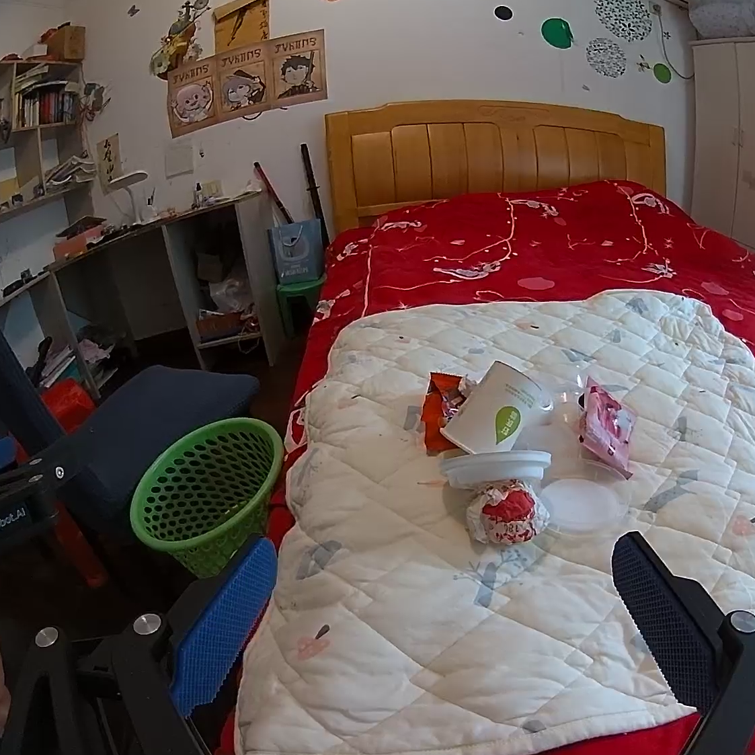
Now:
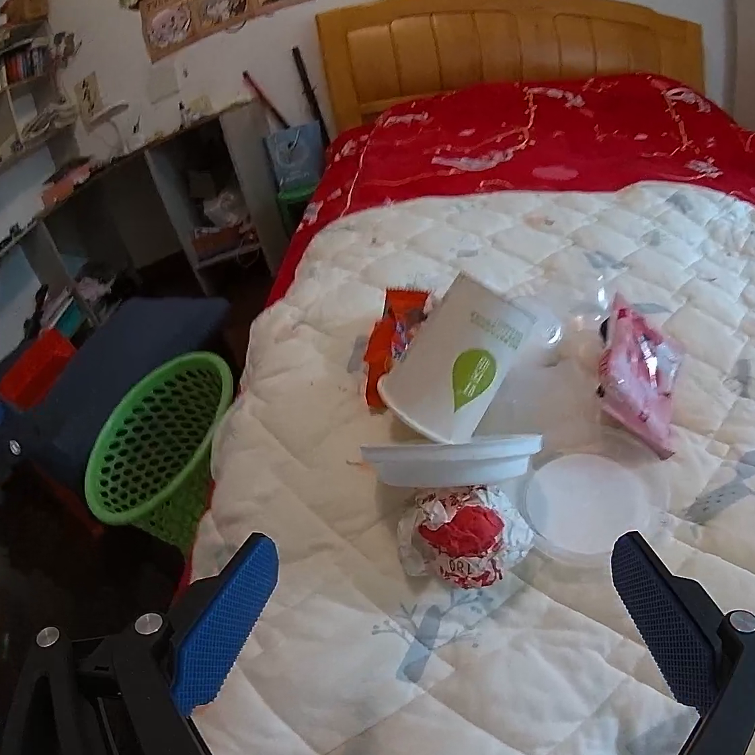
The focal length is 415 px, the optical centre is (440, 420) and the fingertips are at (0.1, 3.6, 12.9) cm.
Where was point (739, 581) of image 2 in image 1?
[683, 539]
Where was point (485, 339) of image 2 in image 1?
[513, 401]
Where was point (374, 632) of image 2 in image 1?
[454, 579]
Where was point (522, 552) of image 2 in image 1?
[544, 523]
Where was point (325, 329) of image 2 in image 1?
[380, 400]
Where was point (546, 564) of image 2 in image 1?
[557, 539]
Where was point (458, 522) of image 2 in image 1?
[510, 499]
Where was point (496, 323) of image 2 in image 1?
[520, 391]
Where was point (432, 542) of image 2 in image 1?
[492, 516]
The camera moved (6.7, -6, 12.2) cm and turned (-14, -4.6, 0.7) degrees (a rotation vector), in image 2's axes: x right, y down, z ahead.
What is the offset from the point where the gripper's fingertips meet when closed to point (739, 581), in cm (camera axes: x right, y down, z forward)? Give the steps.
Match in image 1: (683, 539)
Lens distortion: too large to triangulate
Estimated depth: about 16.7 cm
Right of the camera: about 16.0 cm
Down from the camera: about 8.6 cm
Offset = (right, down, depth) - fingertips = (16.0, 8.6, 16.7) - (0.1, 3.6, 12.9) = (15.9, 5.0, 3.8) cm
Between the fingers? no
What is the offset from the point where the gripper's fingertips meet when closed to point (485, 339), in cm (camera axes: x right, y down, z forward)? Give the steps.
Match in image 1: (513, 401)
Lens distortion: small
Without the rotation = (513, 401) rotated by (14, 4.6, -0.7) degrees = (551, 294)
Shift in x = 551 - 485 = 66 px
Pixels from centre = 551 - 440 = 111 px
Depth = (focal length * move right - pixels from centre * move ahead) / shift = (415 * 6.7 - 111 * 12.2) / 66 = (2780.5 - 1354.2) / 66 = 1426.3 / 66 = 21.6 cm
Right of the camera = (x - centre x) * depth / focal length = (485 - 440) * 21.6 / 415 = 2.3 cm
Down from the camera = (y - centre y) * depth / focal length = (339 - 420) * 21.6 / 415 = -4.2 cm
Offset = (right, down, depth) - fingertips = (2.3, -4.2, 21.6) - (0.1, 3.6, 12.9) = (2.2, -7.8, 8.7) cm
Between the fingers? no
